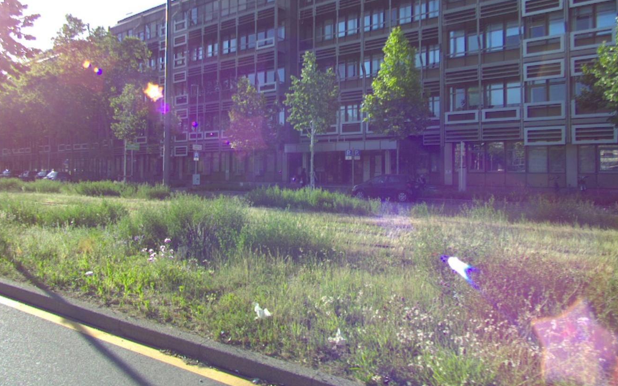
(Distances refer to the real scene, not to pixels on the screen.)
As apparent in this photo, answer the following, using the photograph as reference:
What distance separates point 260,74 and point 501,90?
71.8 ft

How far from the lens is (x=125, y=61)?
46657mm

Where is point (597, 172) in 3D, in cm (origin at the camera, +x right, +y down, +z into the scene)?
(1714, -126, 3017)

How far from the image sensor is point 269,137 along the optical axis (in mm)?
36499

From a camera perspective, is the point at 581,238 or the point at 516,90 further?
the point at 516,90

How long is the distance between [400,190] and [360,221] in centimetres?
1460

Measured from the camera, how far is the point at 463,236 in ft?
31.2

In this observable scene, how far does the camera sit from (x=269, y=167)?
148ft

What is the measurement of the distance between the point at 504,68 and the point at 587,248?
27339mm

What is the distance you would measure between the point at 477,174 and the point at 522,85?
6373mm

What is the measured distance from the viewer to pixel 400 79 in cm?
2936

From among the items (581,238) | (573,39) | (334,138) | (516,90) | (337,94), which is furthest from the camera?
(334,138)

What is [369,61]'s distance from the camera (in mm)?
41120

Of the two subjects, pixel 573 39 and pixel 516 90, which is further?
pixel 516 90

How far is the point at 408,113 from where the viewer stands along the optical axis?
28.3 meters

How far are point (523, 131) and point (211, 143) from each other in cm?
2875

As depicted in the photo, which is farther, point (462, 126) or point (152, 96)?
point (152, 96)

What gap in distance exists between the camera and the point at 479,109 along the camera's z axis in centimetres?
3976

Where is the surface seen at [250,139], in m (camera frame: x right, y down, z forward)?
(-4.90, -4.33, 38.37)

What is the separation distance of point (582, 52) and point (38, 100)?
46.5 metres

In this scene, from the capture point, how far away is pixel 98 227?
953cm

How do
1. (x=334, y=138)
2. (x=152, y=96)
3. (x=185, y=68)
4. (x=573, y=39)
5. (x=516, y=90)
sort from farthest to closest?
(x=152, y=96) > (x=185, y=68) > (x=334, y=138) > (x=516, y=90) > (x=573, y=39)

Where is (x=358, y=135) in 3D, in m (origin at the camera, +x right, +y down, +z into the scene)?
(4.14, -4.84, 40.84)
